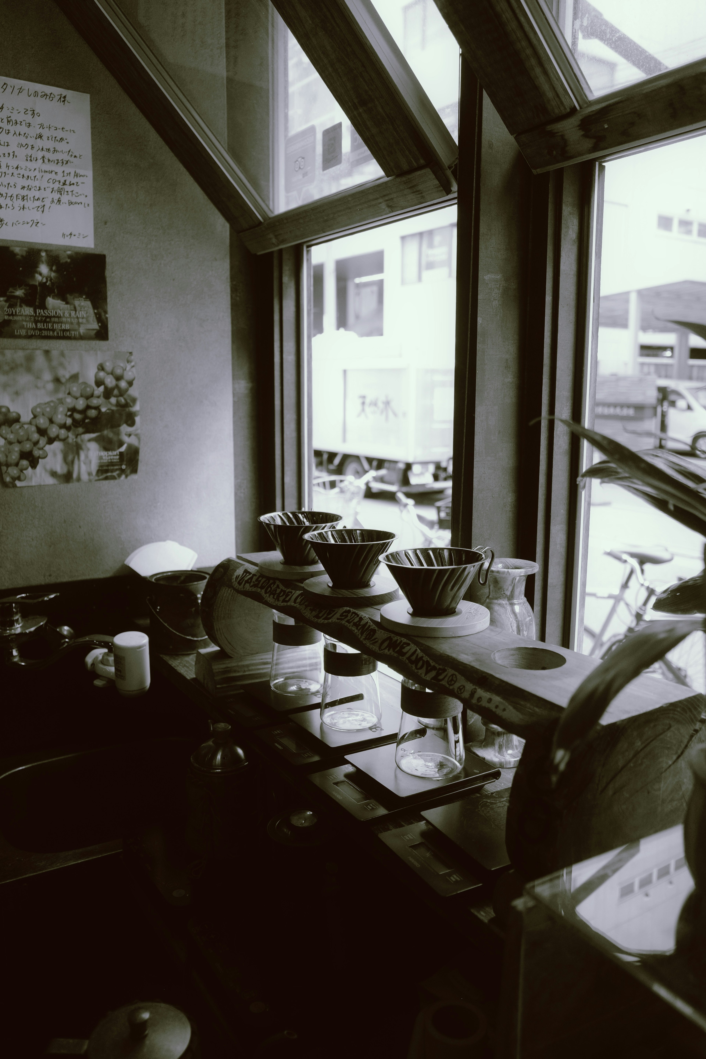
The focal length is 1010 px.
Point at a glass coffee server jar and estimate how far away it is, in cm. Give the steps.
Position in the image: (430, 734)
Opposite edges: (421, 684), (437, 778)
Size in the image = √((437 − 421)² + (778 − 684)²) = 95 px
True size ≈ 11.9 cm
Depth = focal length × true size / size in the image = 1010 × 11.9 / 95 = 126.5 cm
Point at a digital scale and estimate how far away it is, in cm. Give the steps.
Position in the image: (416, 785)
Opposite edges: (346, 760), (497, 778)
Size in the image = √((497 − 346)² + (778 − 760)²) = 152 px
True size ≈ 18.7 cm
Depth = focal length × true size / size in the image = 1010 × 18.7 / 152 = 124.3 cm
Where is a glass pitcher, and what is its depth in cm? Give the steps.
Position in the image: (507, 596)
Opposite edges: (501, 559), (517, 635)
Size in the image = √((517 − 501)² + (635 − 559)²) = 78 px
True size ≈ 10.0 cm
Depth = focal length × true size / size in the image = 1010 × 10.0 / 78 = 129.5 cm
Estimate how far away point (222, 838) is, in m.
1.428
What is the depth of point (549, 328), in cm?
139.9
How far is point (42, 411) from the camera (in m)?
1.883
